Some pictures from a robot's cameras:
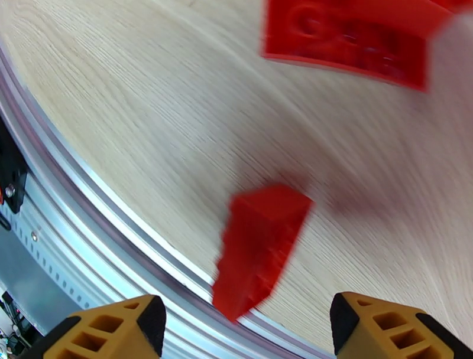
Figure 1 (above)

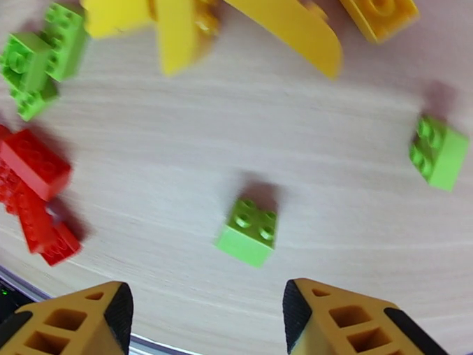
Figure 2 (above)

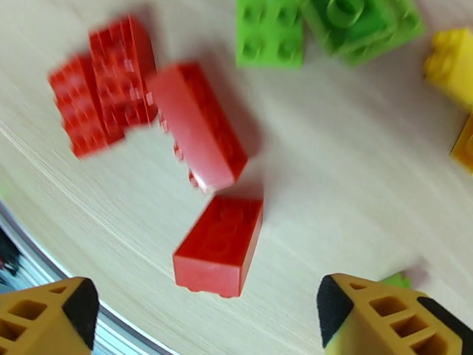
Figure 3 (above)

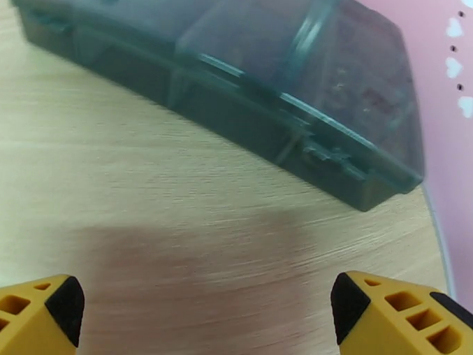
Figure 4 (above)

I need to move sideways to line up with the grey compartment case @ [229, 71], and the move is 0.9 centimetres to the right.
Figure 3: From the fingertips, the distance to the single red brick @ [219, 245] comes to 4.0 centimetres.
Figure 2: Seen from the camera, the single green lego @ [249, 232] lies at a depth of 16.0 centimetres.
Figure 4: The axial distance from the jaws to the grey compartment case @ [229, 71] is 7.8 centimetres.
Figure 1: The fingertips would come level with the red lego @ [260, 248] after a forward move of 1.2 centimetres.
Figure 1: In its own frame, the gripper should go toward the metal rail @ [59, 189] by 13.6 centimetres to the left and 1.8 centimetres up.
